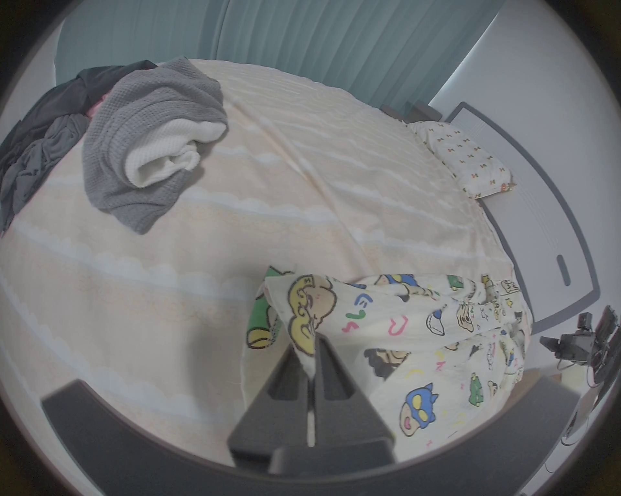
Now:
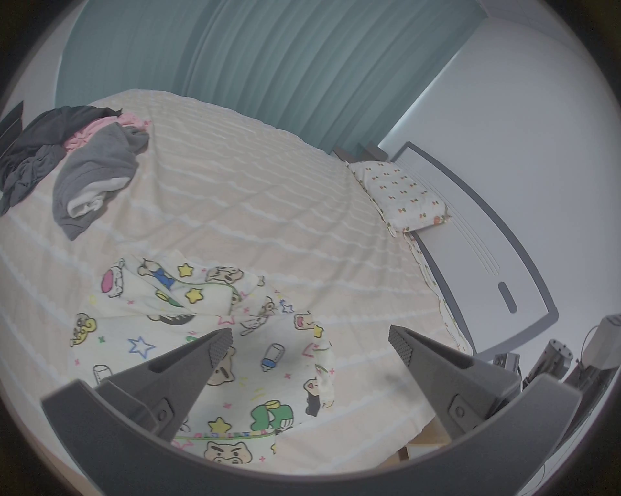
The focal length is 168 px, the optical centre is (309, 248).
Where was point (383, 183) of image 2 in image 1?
[450, 146]
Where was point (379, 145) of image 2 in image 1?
[430, 104]
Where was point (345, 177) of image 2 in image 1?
[414, 138]
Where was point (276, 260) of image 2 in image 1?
[435, 231]
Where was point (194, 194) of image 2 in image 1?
[326, 150]
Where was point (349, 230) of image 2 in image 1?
[451, 196]
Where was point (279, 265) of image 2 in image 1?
[439, 237]
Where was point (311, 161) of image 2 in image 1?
[382, 121]
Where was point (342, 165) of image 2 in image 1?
[401, 125]
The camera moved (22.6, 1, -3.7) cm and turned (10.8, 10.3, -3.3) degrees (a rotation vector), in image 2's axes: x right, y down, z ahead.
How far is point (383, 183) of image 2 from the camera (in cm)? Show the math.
Same point in image 1: (450, 146)
Lens distortion: too large to triangulate
Depth ≈ 92.9 cm
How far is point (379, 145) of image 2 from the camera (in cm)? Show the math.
Same point in image 1: (430, 104)
Lens distortion: too large to triangulate
Depth ≈ 140.3 cm
